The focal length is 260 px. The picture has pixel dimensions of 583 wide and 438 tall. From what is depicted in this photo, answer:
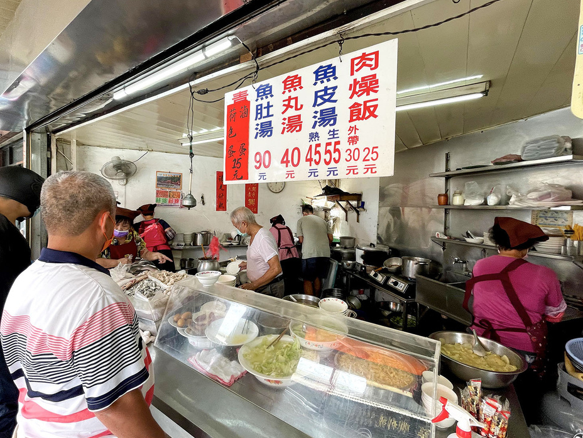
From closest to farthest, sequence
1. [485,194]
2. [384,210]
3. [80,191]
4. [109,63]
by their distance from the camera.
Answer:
[80,191] → [109,63] → [485,194] → [384,210]

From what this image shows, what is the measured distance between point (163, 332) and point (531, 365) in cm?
323

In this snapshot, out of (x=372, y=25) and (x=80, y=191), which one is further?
(x=372, y=25)

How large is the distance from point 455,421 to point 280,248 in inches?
162

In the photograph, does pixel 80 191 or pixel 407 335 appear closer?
pixel 80 191

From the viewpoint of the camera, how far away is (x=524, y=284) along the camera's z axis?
235cm

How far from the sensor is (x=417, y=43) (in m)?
2.21

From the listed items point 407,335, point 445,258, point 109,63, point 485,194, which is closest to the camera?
point 407,335

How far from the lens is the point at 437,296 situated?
3878 mm

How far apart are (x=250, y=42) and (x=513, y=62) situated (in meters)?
2.47

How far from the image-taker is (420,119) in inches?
158

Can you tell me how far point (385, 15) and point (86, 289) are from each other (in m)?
2.12

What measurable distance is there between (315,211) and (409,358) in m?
7.72

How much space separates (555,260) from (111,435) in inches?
190

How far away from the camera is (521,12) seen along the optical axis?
187cm

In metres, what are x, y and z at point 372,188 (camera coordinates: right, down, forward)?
(2.16, -0.83, 7.01)

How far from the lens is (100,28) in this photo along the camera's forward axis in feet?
5.56

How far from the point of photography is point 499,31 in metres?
2.07

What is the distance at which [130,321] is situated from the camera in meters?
1.17

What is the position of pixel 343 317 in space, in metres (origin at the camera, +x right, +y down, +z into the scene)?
(0.31, 0.60, 1.58)

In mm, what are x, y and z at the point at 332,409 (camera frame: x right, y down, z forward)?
(205, 983, 1345)

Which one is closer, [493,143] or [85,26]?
[85,26]

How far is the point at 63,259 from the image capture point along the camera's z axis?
1138mm
